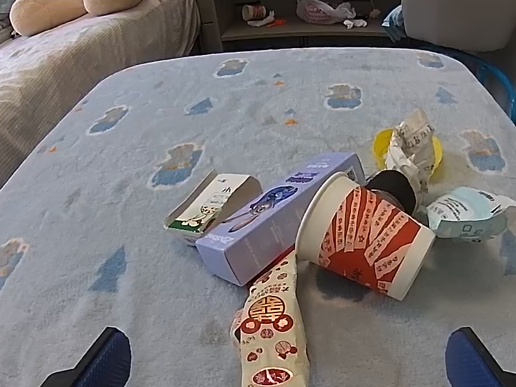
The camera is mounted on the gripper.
Where the red-and-white paper cup @ (353, 231) currently is, that's where the lilac box @ (238, 248) should go; what's the move in the camera's left/right, up/down and forward/back directions? I need it in centimetres. Count right and up and forward as positive.
Answer: +7.5, +1.1, -1.7
To get the red-and-white paper cup over to the snack wrapper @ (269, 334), would it have to go right or left in the image?
Answer: left
Looking at this image, is the red-and-white paper cup narrow enough for a gripper whose fingers open to 13 centimeters? Answer yes or no.
Answer: Yes.
